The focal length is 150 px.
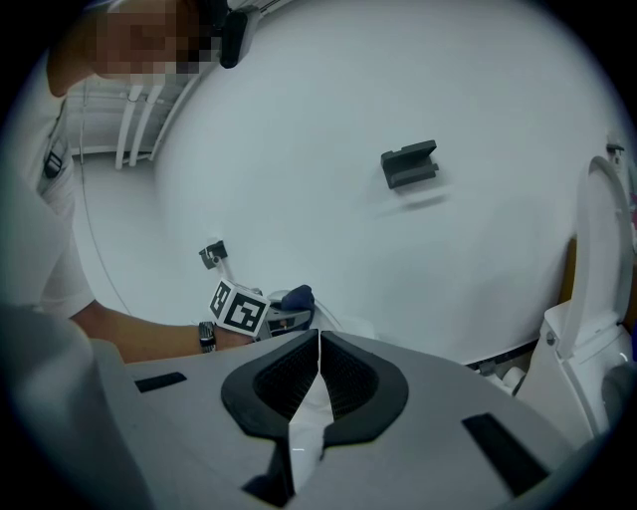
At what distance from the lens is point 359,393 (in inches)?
2.47

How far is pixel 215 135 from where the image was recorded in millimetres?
648

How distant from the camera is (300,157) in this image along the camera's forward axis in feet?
1.763

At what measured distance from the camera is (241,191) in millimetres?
685

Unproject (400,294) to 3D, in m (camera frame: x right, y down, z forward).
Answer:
(0.312, 0.148, 0.552)

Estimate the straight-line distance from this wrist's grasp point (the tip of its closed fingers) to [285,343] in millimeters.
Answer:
26

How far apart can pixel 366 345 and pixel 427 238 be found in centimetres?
52.4

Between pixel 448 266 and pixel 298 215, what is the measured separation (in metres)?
0.620

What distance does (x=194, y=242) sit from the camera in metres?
0.988

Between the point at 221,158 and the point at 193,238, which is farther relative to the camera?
the point at 193,238

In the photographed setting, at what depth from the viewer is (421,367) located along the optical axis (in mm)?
56

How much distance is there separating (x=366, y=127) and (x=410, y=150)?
0.203 meters

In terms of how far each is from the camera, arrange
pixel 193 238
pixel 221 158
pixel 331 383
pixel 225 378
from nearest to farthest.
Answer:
pixel 225 378
pixel 331 383
pixel 221 158
pixel 193 238

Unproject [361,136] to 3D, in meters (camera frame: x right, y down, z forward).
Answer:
(0.139, -0.424, 0.439)

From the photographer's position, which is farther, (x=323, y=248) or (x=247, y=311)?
(x=323, y=248)

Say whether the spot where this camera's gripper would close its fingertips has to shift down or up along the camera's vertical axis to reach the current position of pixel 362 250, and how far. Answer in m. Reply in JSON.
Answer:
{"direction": "up", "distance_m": 0.078}

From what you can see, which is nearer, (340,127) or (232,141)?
(340,127)

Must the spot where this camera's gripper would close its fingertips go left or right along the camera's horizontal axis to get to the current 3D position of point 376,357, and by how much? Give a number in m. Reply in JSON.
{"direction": "right", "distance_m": 0.036}

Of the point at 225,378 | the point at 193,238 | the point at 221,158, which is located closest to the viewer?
the point at 225,378

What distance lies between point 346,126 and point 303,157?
0.676ft

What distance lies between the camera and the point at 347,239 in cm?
56.9

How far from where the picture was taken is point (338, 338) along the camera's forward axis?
9.4 centimetres

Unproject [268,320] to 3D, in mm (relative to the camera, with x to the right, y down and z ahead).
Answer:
(-97, 114, 251)

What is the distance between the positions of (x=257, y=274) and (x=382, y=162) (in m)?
0.784

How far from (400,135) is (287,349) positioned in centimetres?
62.9

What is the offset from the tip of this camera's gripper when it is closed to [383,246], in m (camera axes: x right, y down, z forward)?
(0.232, -0.092, 0.421)

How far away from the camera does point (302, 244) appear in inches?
25.41
